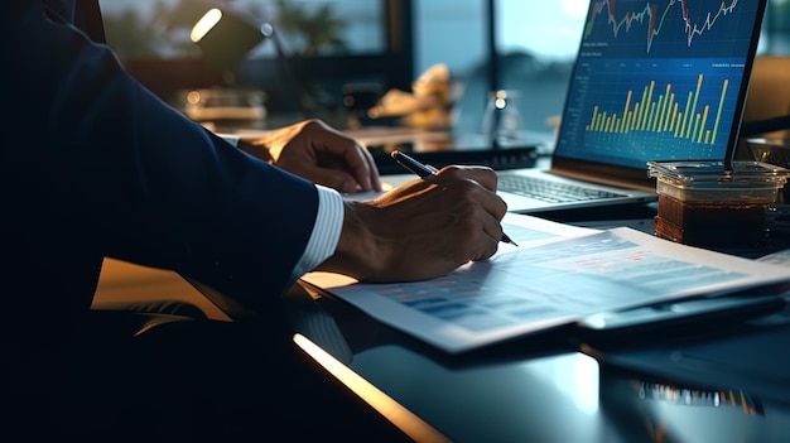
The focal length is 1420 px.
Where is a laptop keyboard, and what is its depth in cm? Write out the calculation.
Location: (549, 189)
Endpoints: (499, 183), (625, 196)
Size in the image = √((625 − 499)² + (196 − 183)²) = 127 px
Physical size ≈ 12.8 cm
Distance from the camera = focal length × physical size ÷ size in the image = 1420 × 12.8 ÷ 127 = 143.1 cm
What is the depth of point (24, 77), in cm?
100.4
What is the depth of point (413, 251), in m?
1.06
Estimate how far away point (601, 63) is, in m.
1.49
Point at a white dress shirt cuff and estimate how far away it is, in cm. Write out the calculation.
Location: (323, 231)
Endpoints: (294, 280), (336, 191)
Size in the image = √((336 − 294)² + (280 − 191)²) = 98 px
Physical size ≈ 7.3 cm
Distance from the camera = focal length × physical size ÷ size in the image = 1420 × 7.3 ÷ 98 = 105.8 cm
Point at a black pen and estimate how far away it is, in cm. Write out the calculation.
Location: (427, 173)
Endpoints: (395, 150), (518, 245)
Size in the image = √((518 − 395)² + (245 − 150)²) = 155 px
Physical size ≈ 13.5 cm
Distance from the camera = focal length × physical size ÷ size in the image = 1420 × 13.5 ÷ 155 = 123.7 cm
